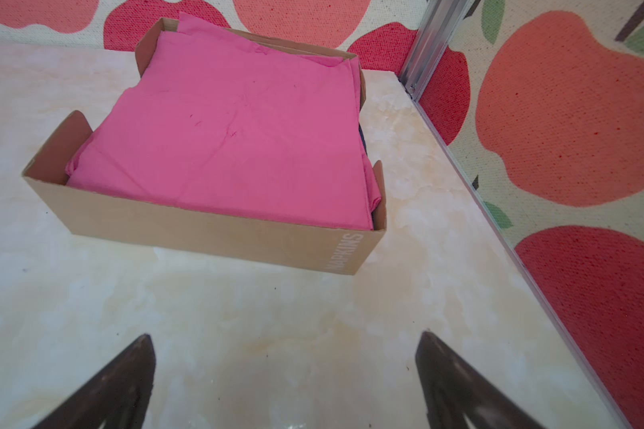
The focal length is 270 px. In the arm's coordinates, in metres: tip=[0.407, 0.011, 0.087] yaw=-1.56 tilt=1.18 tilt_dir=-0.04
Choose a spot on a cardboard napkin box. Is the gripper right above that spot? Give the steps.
Cardboard napkin box: at (213, 232)
Going straight down, the gripper lands at: (265, 382)
Error right in the picture: about -0.037 m
Error up in the picture: about 0.065 m
Picture right, in the arm's axes = (cos(yaw), sin(yaw)) = (cos(-1.56), sin(-1.56)) = (0.011, -1.000)
Picture up, in the arm's axes = (-sin(yaw), cos(yaw)) = (1.000, 0.011)
Move = error right * picture right + error up * picture up = -0.037 * (0.011, -1.000) + 0.065 * (1.000, 0.011) = (0.065, 0.038) m
New position = tip + move = (0.407, 0.011) + (0.065, 0.038) = (0.472, 0.049) m
Length of the move = sqrt(0.065^2 + 0.038^2) = 0.075 m
Lined up (within 0.02 m)? 0.075 >= 0.02, so no
